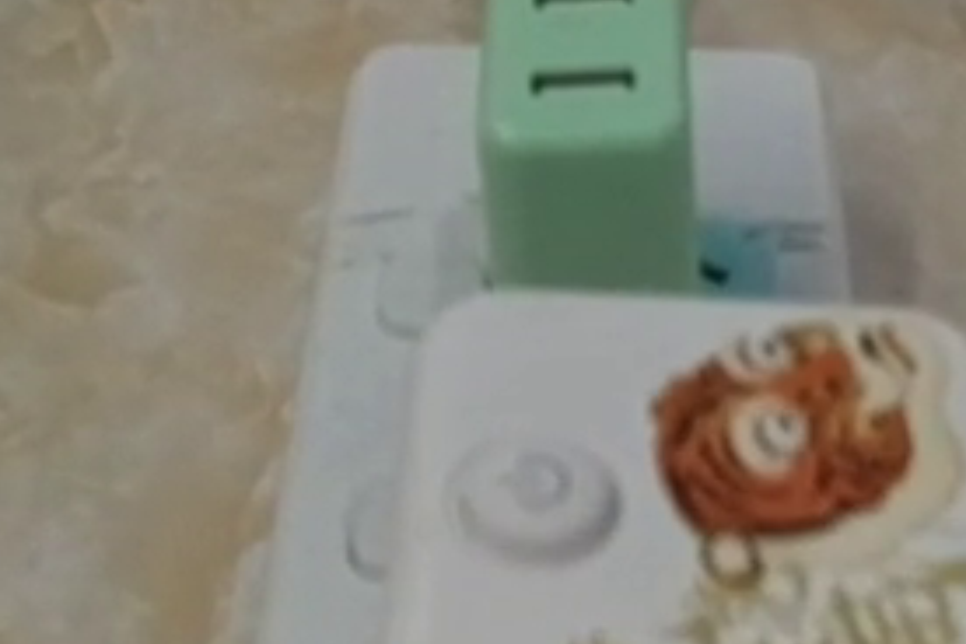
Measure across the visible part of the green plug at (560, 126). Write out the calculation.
Real size ≈ 2.5 cm
Endpoints: (482, 130), (692, 121)
Size in pixels = √((692 − 482)² + (130 − 121)²) = 210 px
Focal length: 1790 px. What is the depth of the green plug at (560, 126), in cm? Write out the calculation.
Depth = focal length × real size ÷ size in pixels = 1790 × 2.5 ÷ 210 = 21.3 cm
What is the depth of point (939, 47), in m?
0.338
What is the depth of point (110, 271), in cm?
29.8
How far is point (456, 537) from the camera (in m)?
0.151
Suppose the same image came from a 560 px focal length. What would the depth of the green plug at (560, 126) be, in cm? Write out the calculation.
Depth = focal length × real size ÷ size in pixels = 560 × 2.5 ÷ 210 = 6.7 cm
